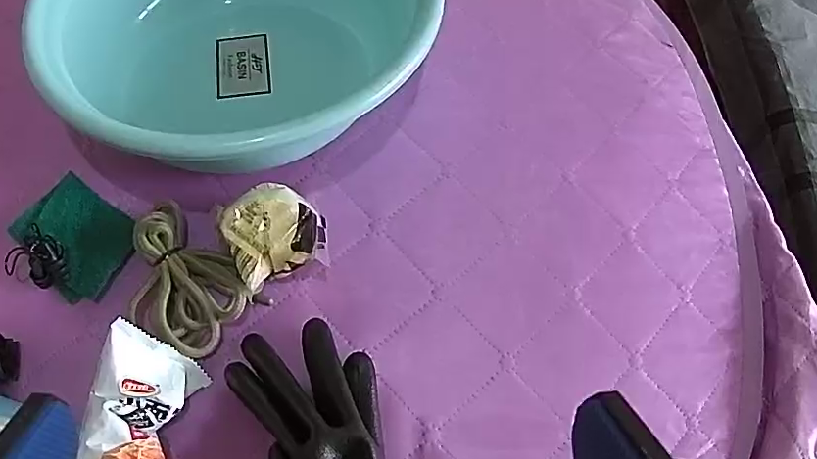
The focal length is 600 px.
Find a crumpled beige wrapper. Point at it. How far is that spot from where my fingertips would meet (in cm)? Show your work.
Where the fingertips would meet: at (335, 389), depth ≈ 12.9 cm
Crumpled beige wrapper: at (266, 230), depth ≈ 33.5 cm
Forward = object depth - fingertip depth = 33.5 - 12.9 = 20.6 cm
Right of the fingertips ≈ -3.6 cm
Down from the fingertips ≈ -3.3 cm
Total distance = √(forward² + right² + down²) = √(20.6² + (-3.6)² + (-3.3)²) = 21.2 cm
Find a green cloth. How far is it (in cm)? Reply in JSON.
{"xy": [72, 230], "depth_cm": 36.9}
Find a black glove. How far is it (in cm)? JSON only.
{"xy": [327, 426], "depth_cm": 28.9}
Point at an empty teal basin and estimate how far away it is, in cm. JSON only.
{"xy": [234, 25], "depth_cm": 45.0}
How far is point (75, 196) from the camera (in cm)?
37.5
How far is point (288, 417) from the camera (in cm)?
30.1
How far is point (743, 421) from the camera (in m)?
0.307
